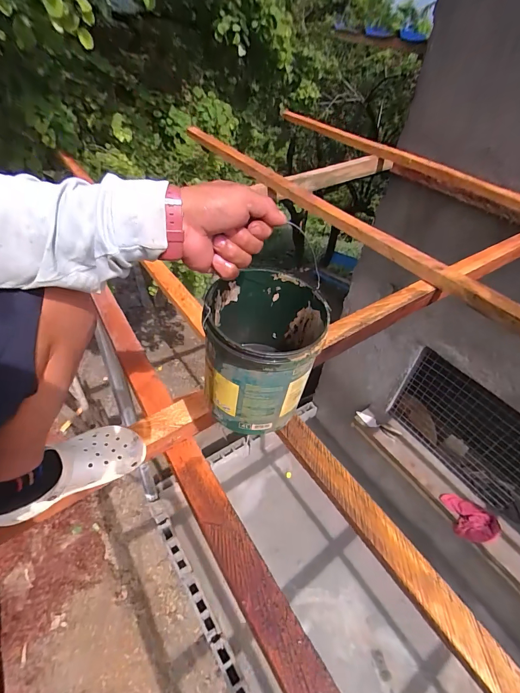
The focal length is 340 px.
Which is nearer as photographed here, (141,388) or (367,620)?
(141,388)

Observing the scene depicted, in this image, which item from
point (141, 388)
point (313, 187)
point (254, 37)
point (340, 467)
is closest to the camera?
point (340, 467)

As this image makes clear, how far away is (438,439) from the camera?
2.255m

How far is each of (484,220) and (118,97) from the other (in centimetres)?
218.1

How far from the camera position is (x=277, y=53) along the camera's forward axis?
2.240 meters

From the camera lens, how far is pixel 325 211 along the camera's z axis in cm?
127.3

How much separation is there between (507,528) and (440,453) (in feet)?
1.643

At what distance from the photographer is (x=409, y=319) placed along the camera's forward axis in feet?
6.545

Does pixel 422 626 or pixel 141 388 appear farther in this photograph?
pixel 422 626

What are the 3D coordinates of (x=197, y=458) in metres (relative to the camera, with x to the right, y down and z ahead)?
(-0.143, 0.256, 0.778)

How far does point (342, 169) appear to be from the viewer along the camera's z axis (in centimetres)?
165.9

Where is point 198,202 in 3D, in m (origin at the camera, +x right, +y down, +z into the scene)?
(-0.057, -0.134, 0.318)

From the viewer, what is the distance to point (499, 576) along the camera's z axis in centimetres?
186.6

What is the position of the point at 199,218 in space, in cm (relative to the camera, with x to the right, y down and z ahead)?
(-5.7, -11.9, 31.9)

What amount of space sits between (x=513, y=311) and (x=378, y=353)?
152.8 cm

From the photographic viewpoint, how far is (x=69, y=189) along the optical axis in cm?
30.0

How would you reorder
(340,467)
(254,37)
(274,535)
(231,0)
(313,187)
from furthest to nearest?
1. (274,535)
2. (254,37)
3. (231,0)
4. (313,187)
5. (340,467)

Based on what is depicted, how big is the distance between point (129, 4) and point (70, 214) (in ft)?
8.443

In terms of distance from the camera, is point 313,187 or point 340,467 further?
point 313,187

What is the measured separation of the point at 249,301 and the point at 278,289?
5.4 cm

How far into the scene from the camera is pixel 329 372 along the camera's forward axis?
282.0cm

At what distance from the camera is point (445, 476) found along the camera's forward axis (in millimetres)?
2184

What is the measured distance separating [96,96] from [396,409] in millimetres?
2652
